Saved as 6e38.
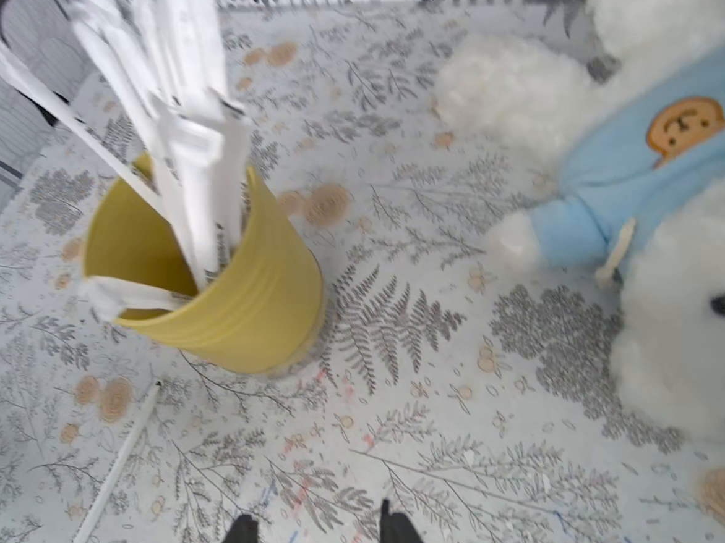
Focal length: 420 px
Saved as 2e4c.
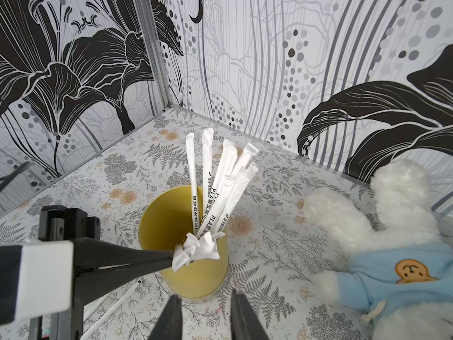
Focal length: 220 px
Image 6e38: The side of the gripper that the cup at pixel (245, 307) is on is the left.
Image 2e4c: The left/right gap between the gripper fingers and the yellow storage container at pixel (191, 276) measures 2.0 cm to the left.
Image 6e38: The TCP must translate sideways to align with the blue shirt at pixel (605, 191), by 16.6 cm to the right.
